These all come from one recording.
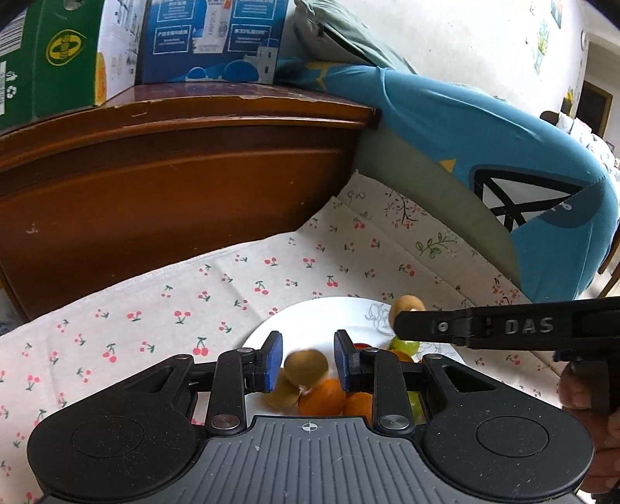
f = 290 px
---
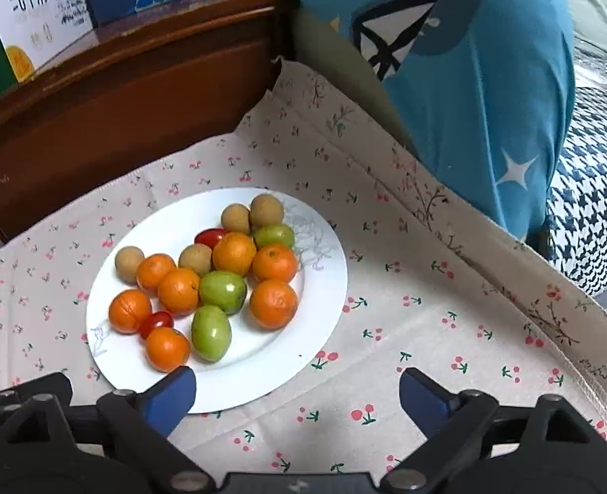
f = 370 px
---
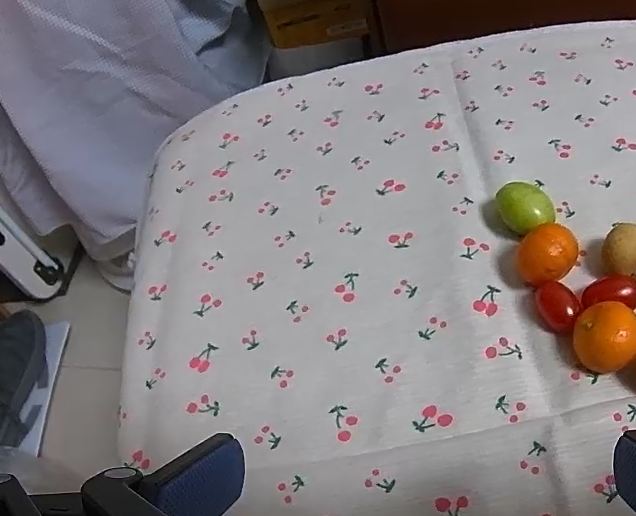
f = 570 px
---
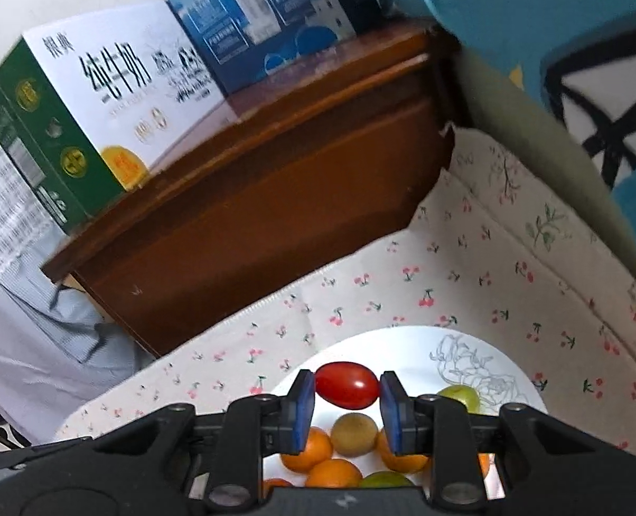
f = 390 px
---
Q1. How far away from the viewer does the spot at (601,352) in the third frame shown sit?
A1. About 22.6 centimeters.

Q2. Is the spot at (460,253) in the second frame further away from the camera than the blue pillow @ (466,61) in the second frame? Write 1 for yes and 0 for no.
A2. 1

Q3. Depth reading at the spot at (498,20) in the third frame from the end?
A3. About 13.2 centimeters.

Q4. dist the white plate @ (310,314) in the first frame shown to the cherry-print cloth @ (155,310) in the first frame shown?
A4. About 13.9 centimeters.

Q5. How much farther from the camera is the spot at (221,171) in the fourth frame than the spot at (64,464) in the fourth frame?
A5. About 28.9 centimeters.

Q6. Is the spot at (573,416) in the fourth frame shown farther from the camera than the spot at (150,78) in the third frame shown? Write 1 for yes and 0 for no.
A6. 0

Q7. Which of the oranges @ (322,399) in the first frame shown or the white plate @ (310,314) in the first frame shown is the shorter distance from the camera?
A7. The oranges.

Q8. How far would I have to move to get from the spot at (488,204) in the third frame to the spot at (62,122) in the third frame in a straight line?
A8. About 52.1 centimeters.

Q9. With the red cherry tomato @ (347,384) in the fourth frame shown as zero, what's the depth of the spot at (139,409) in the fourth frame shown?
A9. About 22.4 centimeters.

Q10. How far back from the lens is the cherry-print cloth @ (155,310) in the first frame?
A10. About 22.8 centimeters.

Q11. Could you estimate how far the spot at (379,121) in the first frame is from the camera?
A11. About 32.5 centimeters.

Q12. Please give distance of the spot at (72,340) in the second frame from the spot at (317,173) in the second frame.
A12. About 26.6 centimeters.

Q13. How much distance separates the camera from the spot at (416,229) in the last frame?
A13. About 34.8 centimeters.

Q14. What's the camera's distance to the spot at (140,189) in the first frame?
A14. About 23.3 centimeters.

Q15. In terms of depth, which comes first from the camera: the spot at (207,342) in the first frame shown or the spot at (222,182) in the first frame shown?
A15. The spot at (207,342) in the first frame shown.

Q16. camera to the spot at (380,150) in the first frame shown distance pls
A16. About 33.6 centimeters.

